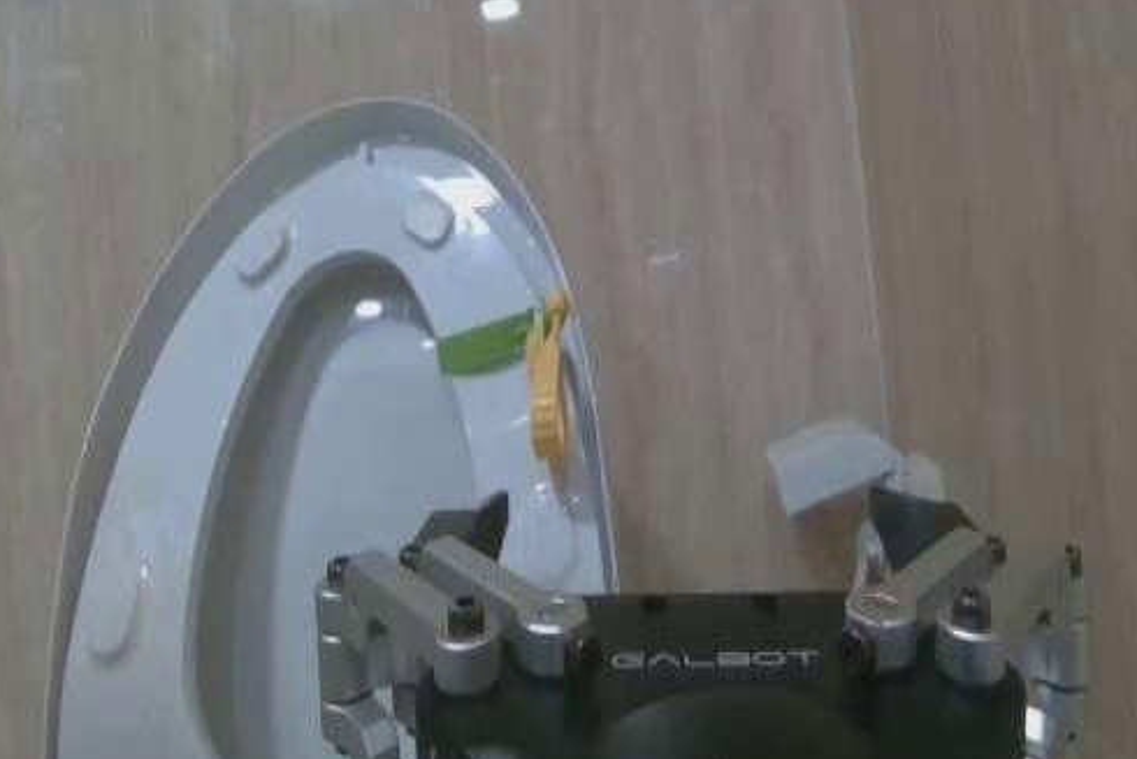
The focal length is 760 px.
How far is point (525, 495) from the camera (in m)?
0.499
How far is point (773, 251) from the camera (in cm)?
86.4
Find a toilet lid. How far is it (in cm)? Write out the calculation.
Pixel: (281, 423)
Edges: (80, 466), (600, 459)
Size in pixels = √((600 - 80)² + (466 - 459)²) = 520 px
True size ≈ 37.4 cm
Distance = focal length × true size / size in pixels = 760 × 37.4 / 520 = 54.7 cm
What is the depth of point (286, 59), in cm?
86.5
